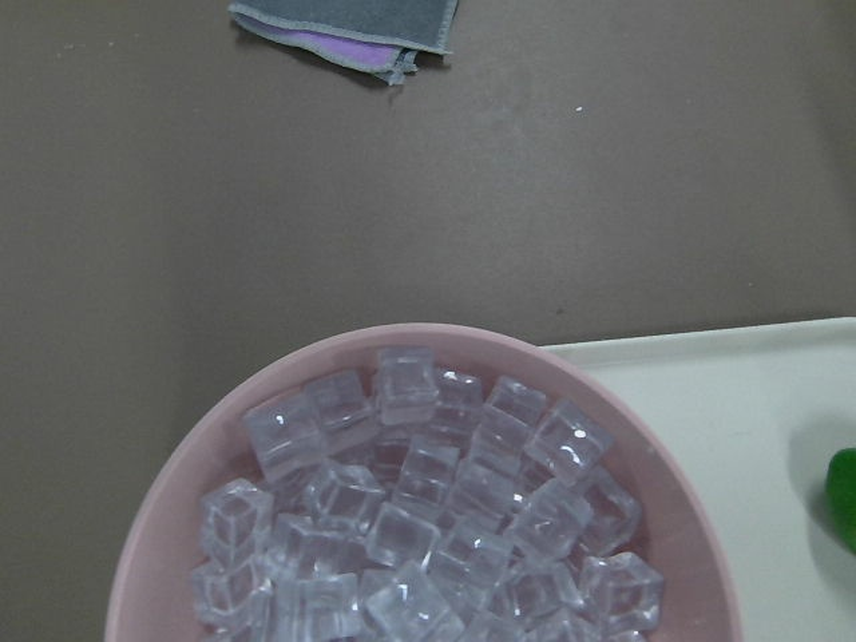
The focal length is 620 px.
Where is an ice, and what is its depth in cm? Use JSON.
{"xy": [566, 442], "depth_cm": 23.2}
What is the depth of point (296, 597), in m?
0.229
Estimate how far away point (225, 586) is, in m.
0.233
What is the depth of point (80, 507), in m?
0.311
